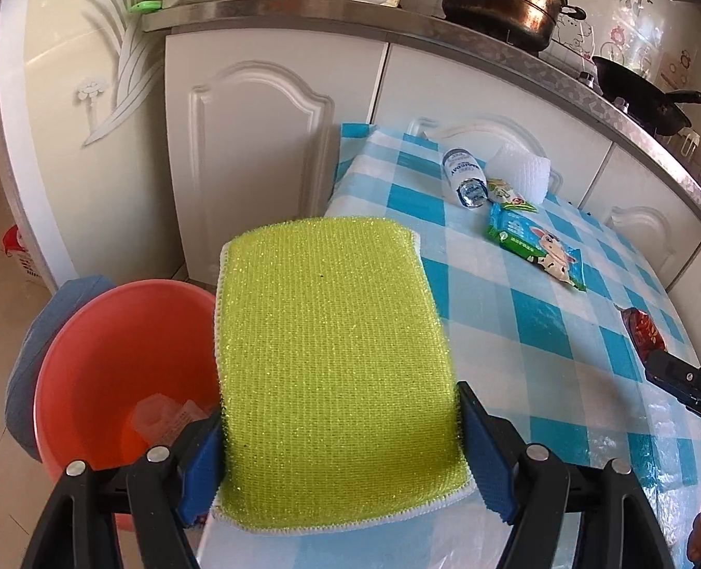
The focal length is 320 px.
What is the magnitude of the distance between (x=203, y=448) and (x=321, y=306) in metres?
0.06

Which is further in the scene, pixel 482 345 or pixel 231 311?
pixel 482 345

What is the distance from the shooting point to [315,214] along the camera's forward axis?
606 millimetres

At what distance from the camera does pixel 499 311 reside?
21.3 cm

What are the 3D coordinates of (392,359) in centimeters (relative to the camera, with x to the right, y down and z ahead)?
(1.4, 2.5, 10.5)

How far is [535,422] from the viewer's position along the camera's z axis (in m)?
0.15

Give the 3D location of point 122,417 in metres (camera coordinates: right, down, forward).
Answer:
(-0.290, 0.163, 0.301)

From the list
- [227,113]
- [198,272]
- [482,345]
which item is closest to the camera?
[482,345]

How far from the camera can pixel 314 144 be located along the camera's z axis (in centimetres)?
50.8

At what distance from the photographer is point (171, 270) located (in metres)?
0.83

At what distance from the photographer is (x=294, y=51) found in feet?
1.30

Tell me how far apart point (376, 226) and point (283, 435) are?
3.69 inches

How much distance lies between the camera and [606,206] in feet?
1.48

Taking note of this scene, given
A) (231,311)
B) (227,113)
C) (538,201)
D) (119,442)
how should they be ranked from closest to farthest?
(231,311), (119,442), (538,201), (227,113)

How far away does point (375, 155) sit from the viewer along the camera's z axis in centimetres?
36.5

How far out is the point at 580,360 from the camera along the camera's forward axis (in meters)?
0.20

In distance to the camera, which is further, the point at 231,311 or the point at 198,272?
the point at 198,272

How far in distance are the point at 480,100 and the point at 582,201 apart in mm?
271

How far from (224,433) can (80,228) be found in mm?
621

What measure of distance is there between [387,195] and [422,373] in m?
0.22

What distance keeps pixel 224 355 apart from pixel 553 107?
0.55 m

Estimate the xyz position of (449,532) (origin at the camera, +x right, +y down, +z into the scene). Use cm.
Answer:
(4.5, 10.9, 10.4)
